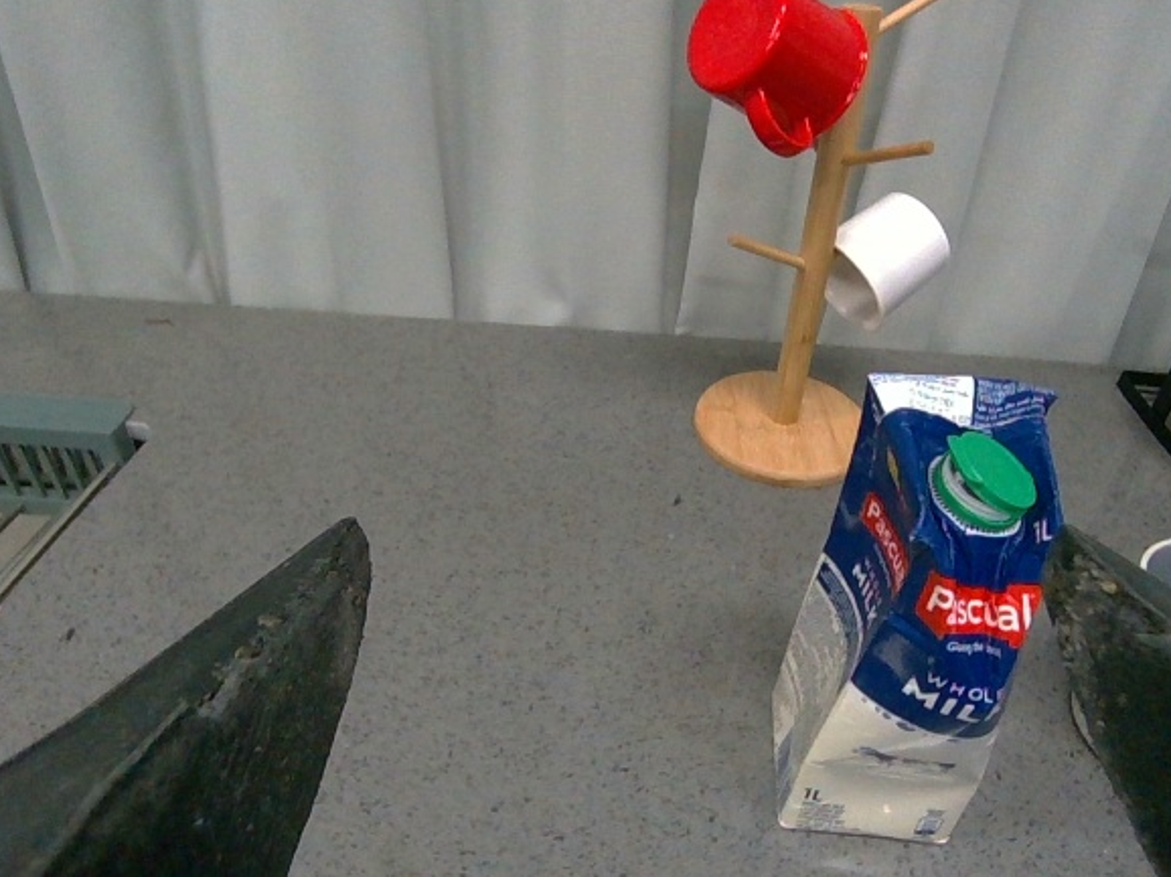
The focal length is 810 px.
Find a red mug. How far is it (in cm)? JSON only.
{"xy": [781, 55], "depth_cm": 39.6}
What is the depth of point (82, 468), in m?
0.58
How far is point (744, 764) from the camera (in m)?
0.38
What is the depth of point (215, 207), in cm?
68.9
